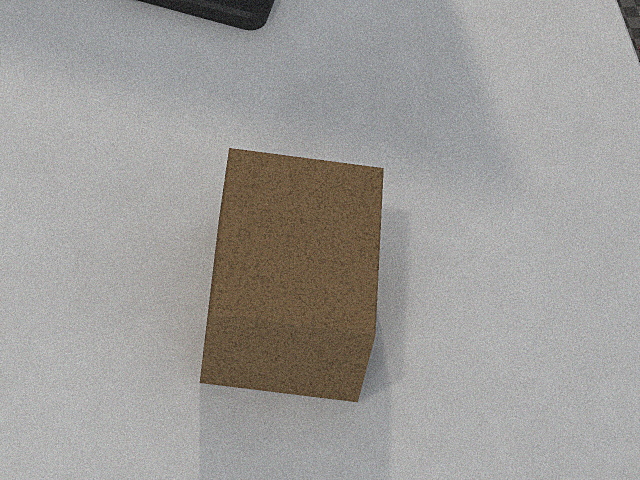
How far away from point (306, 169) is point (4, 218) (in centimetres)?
13.3

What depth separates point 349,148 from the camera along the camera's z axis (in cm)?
86.4

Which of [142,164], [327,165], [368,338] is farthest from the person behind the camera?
[142,164]

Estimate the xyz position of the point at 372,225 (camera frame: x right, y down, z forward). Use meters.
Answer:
(0.021, -0.006, 0.774)

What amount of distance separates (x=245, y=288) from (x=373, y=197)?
0.073m

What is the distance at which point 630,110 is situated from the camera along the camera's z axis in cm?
90.2

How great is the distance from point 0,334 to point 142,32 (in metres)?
0.184

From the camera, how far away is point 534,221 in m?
0.851

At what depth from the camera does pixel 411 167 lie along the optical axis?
33.93 inches

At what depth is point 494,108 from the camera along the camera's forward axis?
2.924 ft

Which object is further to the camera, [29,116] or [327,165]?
[29,116]

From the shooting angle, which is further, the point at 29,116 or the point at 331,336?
the point at 29,116

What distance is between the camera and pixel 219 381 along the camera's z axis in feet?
2.532

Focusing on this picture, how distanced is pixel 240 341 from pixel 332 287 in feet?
0.138

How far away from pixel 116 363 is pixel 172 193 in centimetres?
9.4

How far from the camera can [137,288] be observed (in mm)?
800

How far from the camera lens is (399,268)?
82.5 centimetres

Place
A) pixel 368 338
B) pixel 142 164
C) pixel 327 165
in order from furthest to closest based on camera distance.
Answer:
pixel 142 164
pixel 327 165
pixel 368 338

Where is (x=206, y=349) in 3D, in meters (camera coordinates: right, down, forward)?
(-0.045, 0.043, 0.755)

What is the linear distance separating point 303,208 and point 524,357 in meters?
0.116

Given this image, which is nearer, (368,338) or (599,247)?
(368,338)

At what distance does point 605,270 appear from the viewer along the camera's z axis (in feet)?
2.753

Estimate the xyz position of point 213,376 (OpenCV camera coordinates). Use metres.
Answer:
(-0.043, 0.055, 0.769)
